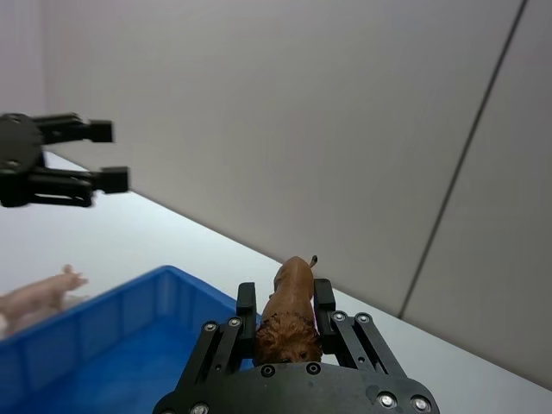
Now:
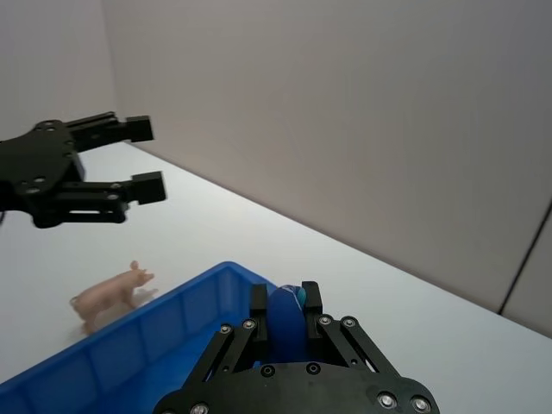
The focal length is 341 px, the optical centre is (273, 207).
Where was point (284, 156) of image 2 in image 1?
[220, 175]
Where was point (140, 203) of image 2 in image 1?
[105, 192]
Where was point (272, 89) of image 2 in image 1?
[214, 113]
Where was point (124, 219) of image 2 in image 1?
[91, 207]
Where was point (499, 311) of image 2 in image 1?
[399, 315]
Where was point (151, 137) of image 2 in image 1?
[110, 140]
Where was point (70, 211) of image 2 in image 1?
[36, 194]
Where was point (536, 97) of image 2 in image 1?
[423, 140]
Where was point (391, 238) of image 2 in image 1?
[313, 252]
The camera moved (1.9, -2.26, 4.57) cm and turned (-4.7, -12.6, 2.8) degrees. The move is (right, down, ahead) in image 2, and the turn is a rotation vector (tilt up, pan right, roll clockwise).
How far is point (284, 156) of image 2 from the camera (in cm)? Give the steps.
In image 1: (220, 175)
Lens distortion: small
With the camera's turn undone = (220, 175) rotated by (4.7, 12.6, -2.8) degrees = (293, 148)
Disparity in x = 293 - 284 = 9 px, too small to triangulate
Depth ≈ 59.9 cm
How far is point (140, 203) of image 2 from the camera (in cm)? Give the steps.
In image 1: (105, 192)
Lens distortion: small
With the camera's turn undone = (105, 192) rotated by (4.7, 12.6, -2.8) degrees = (189, 172)
Disparity in x = 189 - 140 = 49 px
Pixels from centre = 189 - 273 = -84 px
Depth = (focal length × move right - pixels from centre × move ahead) / disparity = (341 × 1.9 - (-84) × 4.57) / 49 = (647.9 - (-383.88)) / 49 = 1031.78 / 49 = 21.1 cm
